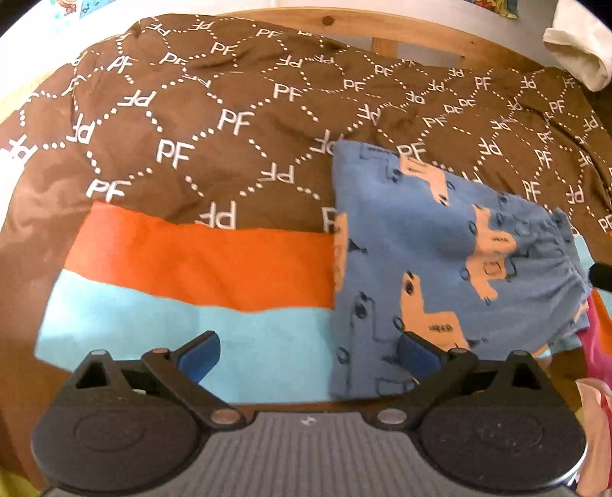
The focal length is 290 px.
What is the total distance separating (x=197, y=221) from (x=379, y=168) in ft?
0.493

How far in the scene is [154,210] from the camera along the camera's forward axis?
0.192m

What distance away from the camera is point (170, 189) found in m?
0.204

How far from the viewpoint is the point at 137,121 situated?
192 millimetres

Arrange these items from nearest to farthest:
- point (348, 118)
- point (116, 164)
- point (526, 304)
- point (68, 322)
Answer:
point (68, 322) < point (526, 304) < point (116, 164) < point (348, 118)

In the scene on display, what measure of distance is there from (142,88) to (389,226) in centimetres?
25.8

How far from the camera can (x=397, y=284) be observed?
0.555 feet

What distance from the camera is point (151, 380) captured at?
7.6 cm

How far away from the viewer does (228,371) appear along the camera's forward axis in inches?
5.74

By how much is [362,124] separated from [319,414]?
0.296 meters

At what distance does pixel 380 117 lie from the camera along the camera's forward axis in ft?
0.982

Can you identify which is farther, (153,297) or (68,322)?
(153,297)

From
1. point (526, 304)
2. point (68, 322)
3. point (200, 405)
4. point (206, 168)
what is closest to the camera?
point (200, 405)

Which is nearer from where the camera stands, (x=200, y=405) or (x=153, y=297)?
(x=200, y=405)

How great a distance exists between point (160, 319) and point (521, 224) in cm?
27.7

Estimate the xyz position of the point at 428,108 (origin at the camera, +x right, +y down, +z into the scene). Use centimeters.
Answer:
(16.8, -22.0, 32.8)

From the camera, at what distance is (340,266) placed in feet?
0.572

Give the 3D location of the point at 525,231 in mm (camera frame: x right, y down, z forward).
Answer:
(181, -29, 186)

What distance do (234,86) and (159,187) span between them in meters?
0.142

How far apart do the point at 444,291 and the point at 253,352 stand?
0.129 metres

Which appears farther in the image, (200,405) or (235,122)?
(235,122)

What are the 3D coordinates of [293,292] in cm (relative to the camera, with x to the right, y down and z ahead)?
(-1.0, 1.8, 18.5)

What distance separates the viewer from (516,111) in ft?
1.077
